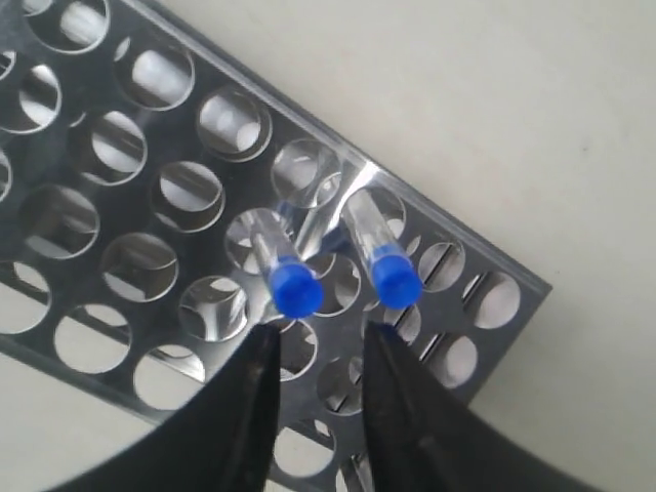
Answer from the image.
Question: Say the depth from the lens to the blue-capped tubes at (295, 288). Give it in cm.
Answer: 12.5 centimeters

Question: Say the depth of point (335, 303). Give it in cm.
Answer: 16.7 centimeters

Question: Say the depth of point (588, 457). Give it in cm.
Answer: 30.7 centimeters

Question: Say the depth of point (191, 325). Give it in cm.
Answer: 16.0 centimeters

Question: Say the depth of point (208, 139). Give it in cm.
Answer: 14.9 centimeters

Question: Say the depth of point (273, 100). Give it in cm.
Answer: 14.8 centimeters

